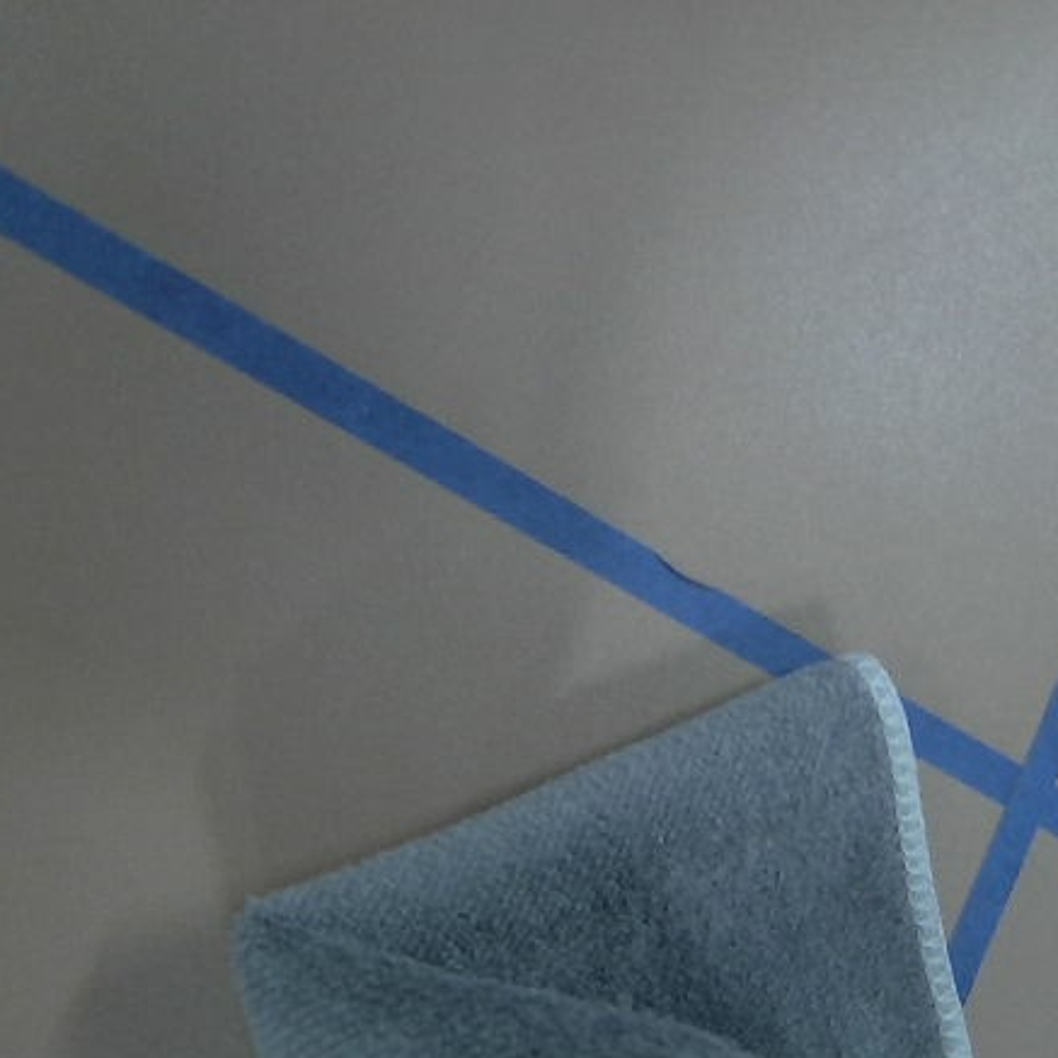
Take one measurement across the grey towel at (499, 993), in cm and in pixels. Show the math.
Actual span ≈ 13.0 cm
Edge pixels: (258, 1042), (936, 905)
Apparent span = √((936 − 258)² + (1042 − 905)²) = 692 px
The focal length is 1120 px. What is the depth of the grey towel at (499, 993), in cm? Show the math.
Depth = focal length × actual span ÷ apparent span = 1120 × 13.0 ÷ 692 = 21.0 cm
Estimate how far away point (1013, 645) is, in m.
0.25
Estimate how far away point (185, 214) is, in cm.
19.7
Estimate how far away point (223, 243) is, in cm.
19.9
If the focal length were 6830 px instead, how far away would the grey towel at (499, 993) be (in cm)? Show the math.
Depth = focal length × actual span ÷ apparent span = 6830 × 13.0 ÷ 692 = 128.3 cm
